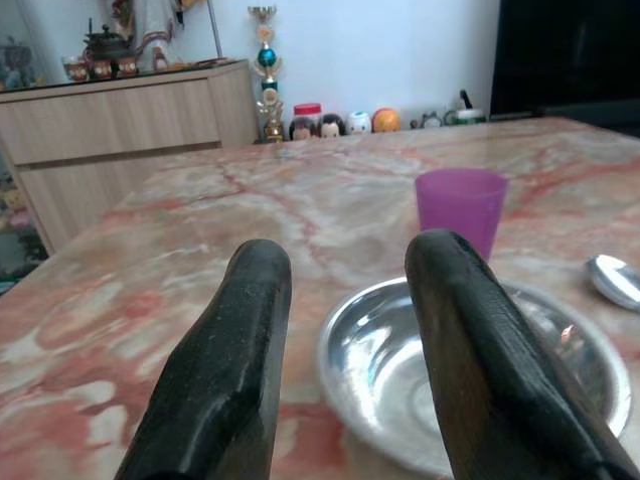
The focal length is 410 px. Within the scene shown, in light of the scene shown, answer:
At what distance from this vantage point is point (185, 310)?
0.363m

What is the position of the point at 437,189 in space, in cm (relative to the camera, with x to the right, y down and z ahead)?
(10.1, -4.3, 35.0)

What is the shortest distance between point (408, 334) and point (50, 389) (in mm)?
257

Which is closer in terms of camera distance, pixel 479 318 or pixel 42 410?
pixel 479 318

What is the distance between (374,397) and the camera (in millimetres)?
237

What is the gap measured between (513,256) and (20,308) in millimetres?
482

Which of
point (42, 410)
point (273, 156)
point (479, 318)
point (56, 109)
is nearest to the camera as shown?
point (479, 318)

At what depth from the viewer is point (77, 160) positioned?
3.459 feet

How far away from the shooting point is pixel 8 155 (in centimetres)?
103.7

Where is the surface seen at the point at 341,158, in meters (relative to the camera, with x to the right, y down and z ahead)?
(0.041, -0.153, 0.772)

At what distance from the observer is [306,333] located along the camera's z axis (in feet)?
1.044

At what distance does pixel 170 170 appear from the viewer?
0.813 metres

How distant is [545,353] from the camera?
6.0cm

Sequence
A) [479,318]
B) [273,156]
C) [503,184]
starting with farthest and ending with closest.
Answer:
[273,156], [503,184], [479,318]

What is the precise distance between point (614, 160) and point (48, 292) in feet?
2.550

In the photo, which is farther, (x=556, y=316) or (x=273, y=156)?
(x=273, y=156)

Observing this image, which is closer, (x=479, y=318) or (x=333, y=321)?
(x=479, y=318)

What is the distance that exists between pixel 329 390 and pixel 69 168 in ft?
3.632

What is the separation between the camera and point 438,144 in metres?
0.796

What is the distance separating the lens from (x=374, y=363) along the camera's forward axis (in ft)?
0.822

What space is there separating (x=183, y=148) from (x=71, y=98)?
27.4 centimetres

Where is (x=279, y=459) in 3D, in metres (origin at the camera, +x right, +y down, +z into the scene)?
(-0.023, 0.122, 0.227)

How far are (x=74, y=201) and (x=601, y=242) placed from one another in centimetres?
118.5
